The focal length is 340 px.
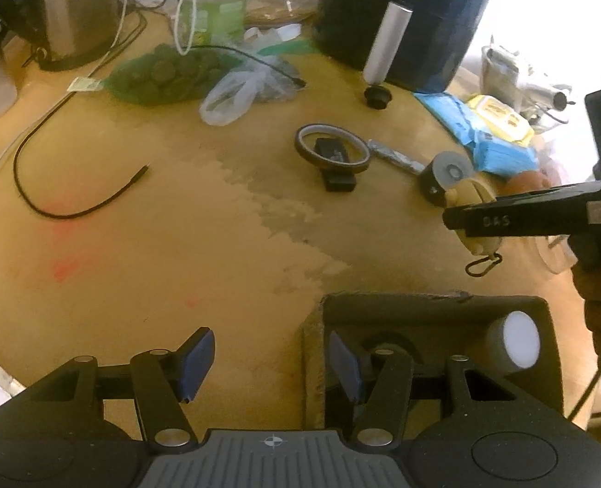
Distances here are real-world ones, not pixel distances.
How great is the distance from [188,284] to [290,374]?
114mm

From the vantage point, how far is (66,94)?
0.359 meters

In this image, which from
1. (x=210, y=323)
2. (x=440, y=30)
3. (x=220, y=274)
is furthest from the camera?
(x=440, y=30)

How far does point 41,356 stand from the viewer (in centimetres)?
21.3

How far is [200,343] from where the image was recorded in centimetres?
11.7

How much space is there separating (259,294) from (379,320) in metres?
0.103

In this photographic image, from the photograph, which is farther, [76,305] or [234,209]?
[234,209]

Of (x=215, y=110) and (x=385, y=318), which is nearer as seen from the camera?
(x=385, y=318)

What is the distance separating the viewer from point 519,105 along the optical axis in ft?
1.568

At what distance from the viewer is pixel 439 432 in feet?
0.190

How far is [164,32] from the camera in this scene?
1.548 feet

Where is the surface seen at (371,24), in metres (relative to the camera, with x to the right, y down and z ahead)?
(0.111, -0.323, 0.423)

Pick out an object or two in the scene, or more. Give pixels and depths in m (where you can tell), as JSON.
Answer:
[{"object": "tan case", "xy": [481, 243]}, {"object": "dark open box", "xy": [543, 319], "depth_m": 0.259}]

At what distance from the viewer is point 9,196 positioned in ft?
0.893

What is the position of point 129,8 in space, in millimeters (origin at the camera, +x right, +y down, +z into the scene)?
(-320, -470, 491)

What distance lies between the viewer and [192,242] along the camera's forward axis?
0.297 m

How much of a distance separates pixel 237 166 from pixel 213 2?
258 mm

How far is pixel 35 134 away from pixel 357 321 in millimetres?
429
